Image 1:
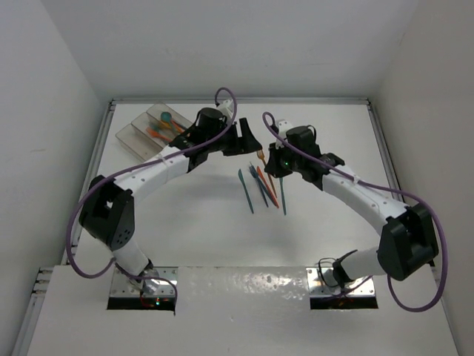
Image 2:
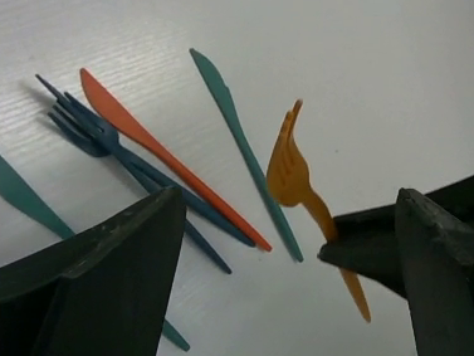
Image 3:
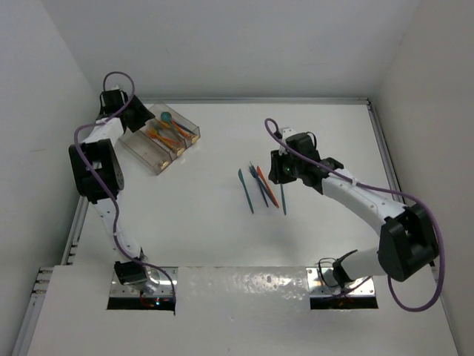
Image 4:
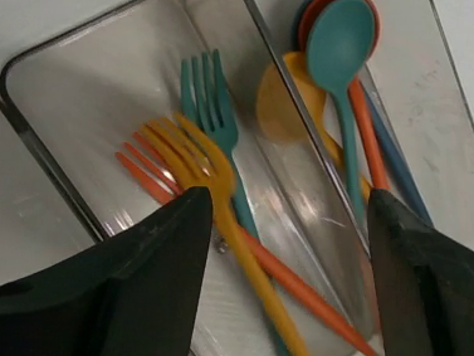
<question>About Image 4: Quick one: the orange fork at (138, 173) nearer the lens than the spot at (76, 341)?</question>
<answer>Nope</answer>
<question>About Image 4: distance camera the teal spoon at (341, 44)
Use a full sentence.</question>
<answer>Along the camera's viewing axis, the teal spoon at (341, 44) is 21.9 centimeters out.</answer>
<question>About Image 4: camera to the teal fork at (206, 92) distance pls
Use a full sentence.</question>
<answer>The depth of the teal fork at (206, 92) is 21.6 centimeters.</answer>
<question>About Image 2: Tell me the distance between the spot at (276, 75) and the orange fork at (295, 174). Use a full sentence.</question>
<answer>From the spot at (276, 75) to the orange fork at (295, 174) it is 22.3 centimeters.</answer>
